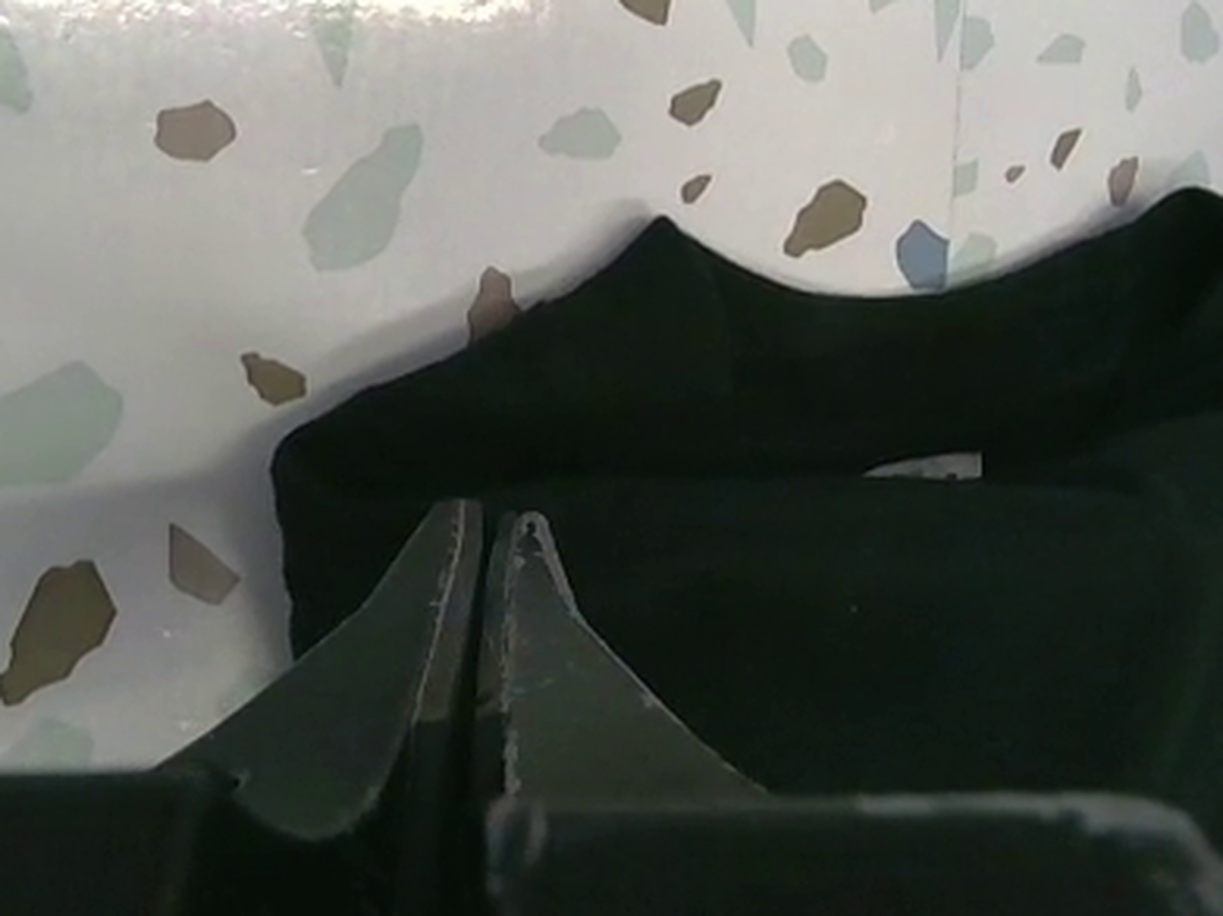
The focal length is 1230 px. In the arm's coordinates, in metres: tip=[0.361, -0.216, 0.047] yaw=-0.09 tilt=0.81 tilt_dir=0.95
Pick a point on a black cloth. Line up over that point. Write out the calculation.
Black cloth: pixel (1105, 613)
Where the gripper would land: (390, 469)
Error right in the picture ≈ 0.148 m
Error up in the picture ≈ -0.046 m
Picture right, in the arm's axes = (cos(yaw), sin(yaw)) = (cos(-0.09), sin(-0.09)) = (0.996, -0.090)
Picture up, in the arm's axes = (-sin(yaw), cos(yaw)) = (0.090, 0.996)
Move = error right · picture right + error up · picture up = 0.148 · (0.996, -0.090) + (-0.046) · (0.090, 0.996) = (0.143, -0.059) m
Target = tip + move = (0.361, -0.216) + (0.143, -0.059) = (0.504, -0.275) m
Distance to move = √(0.143² + (-0.059)²) = 0.155 m
Already lined up (within 0.02 m)? 0.155 ≥ 0.02, so no
